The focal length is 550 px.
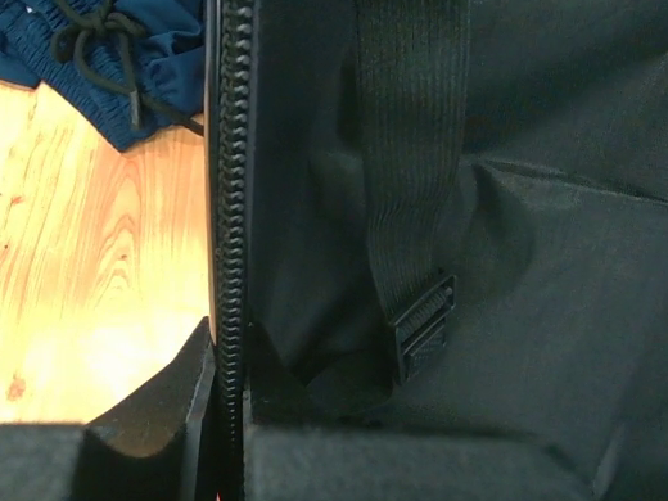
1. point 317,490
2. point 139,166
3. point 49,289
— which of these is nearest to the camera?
point 317,490

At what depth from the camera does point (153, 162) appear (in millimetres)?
388

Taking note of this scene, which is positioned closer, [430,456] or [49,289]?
[430,456]

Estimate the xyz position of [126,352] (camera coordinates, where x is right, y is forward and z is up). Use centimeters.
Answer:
(-13.5, 34.3, -6.6)

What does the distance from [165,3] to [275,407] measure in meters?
0.36

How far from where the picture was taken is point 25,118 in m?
0.38

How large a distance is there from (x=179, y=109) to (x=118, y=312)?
5.69 inches

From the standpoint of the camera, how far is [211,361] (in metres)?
0.10

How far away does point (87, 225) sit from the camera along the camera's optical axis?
1.200 feet

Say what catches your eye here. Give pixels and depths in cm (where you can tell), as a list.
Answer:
- dark blue garment (90, 17): 36.6 cm
- wooden table (26, 274): 34.8 cm
- black strap (405, 107)
- plastic buckle (421, 325)

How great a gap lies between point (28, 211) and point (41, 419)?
5.62 inches

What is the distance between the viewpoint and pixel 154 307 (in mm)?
356

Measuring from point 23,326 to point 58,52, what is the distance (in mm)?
193

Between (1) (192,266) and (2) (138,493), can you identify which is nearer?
(2) (138,493)

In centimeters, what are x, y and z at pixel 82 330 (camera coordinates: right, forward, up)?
(-16.5, 34.3, -5.3)

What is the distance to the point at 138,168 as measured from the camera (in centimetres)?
38.4

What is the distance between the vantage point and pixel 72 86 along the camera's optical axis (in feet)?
1.27

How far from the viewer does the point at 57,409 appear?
1.069 feet
